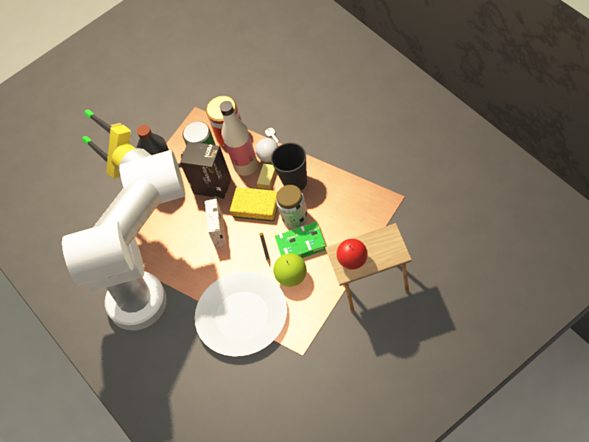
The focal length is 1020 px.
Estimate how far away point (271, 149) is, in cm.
238.4
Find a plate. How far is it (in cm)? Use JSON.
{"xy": [241, 314], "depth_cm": 221.9}
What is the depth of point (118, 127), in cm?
216.5
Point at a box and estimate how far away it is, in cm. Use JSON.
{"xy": [205, 169], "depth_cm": 229.6}
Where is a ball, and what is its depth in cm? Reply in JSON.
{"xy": [266, 149], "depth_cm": 238.2}
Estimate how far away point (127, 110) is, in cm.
258.1
